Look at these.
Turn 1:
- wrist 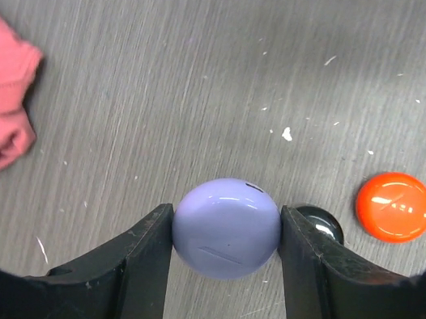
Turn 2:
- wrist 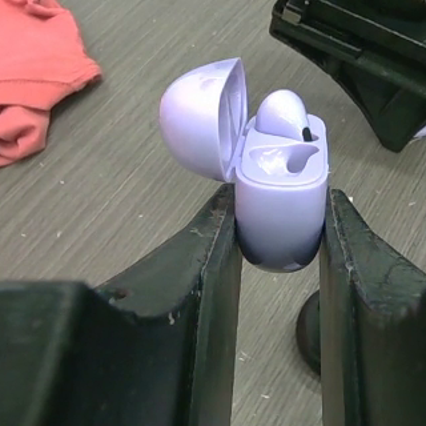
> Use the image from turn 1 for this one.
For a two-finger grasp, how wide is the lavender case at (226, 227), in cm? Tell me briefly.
My estimate is 4.6 centimetres.
